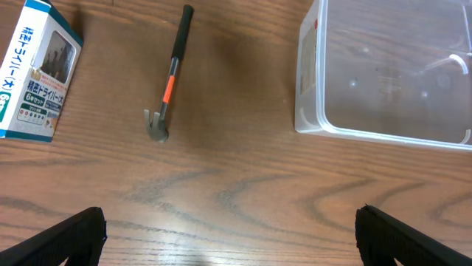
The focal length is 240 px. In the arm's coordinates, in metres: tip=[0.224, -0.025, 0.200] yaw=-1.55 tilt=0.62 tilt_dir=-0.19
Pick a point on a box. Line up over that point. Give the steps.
Box: at (43, 52)
Spot straight below the gripper: (210, 184)
Offset right in the picture ≈ -0.170 m
Offset up in the picture ≈ 0.130 m
Picture right, in the arm's axes = (cos(yaw), sin(yaw)) = (cos(-1.55), sin(-1.55)) = (0.021, -1.000)
Picture up, in the arm's axes = (-sin(yaw), cos(yaw)) = (1.000, 0.021)
Move = offset right · picture right + offset up · picture up = -0.170 · (0.021, -1.000) + 0.130 · (1.000, 0.021) = (0.126, 0.173) m
Target = tip + move = (0.224, -0.025) + (0.126, 0.173) = (0.350, 0.148) m
Length of the move = √(0.126² + 0.173²) = 0.214 m
Lined up before moving (within 0.02 m)? 0.214 ≥ 0.02, so no
